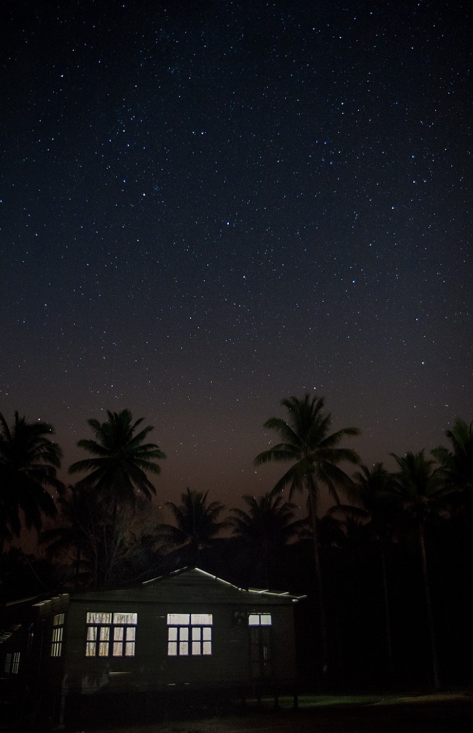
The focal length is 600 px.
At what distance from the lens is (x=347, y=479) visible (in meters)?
35.8

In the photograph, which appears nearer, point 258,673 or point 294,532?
point 258,673

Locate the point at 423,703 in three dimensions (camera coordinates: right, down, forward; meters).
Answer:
(7.08, 12.77, 22.66)

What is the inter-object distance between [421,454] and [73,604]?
2520 centimetres

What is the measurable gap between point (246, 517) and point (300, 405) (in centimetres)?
2446

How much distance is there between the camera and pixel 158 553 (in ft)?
163

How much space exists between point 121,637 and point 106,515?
21727mm

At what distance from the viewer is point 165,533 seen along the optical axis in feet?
186

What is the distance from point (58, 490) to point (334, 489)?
17408 mm

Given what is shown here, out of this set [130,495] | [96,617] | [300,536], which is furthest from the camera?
[300,536]

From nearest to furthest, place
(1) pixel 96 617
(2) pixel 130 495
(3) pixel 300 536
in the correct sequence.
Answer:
1. (1) pixel 96 617
2. (2) pixel 130 495
3. (3) pixel 300 536

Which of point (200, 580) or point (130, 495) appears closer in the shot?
point (200, 580)

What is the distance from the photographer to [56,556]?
153 feet

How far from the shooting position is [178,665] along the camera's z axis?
23.2 meters

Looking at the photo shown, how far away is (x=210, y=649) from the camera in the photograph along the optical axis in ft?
78.3

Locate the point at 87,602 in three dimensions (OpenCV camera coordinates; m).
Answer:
(-5.50, 8.73, 22.17)

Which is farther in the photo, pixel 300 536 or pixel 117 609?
pixel 300 536

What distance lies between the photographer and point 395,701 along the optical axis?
24.7 meters

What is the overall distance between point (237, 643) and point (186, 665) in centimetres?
221

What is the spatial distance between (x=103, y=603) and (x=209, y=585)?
4295 millimetres

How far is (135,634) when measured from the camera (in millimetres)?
22703

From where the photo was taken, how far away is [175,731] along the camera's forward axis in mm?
18359

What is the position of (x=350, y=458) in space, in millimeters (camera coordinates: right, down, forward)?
(6881, 5576, 36219)
